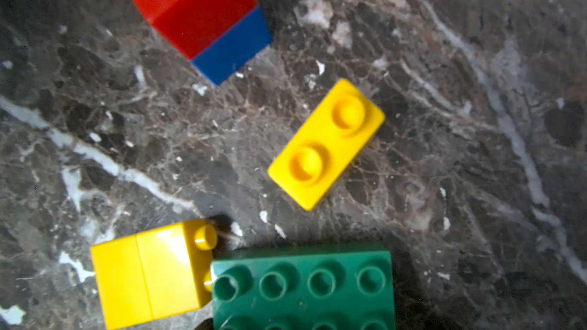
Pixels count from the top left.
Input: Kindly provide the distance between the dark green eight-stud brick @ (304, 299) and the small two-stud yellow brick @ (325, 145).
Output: 50 millimetres
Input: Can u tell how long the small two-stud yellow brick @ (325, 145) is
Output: 31 millimetres
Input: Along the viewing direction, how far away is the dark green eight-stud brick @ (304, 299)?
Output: 81 millimetres
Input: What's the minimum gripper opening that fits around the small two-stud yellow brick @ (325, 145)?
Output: 16 millimetres
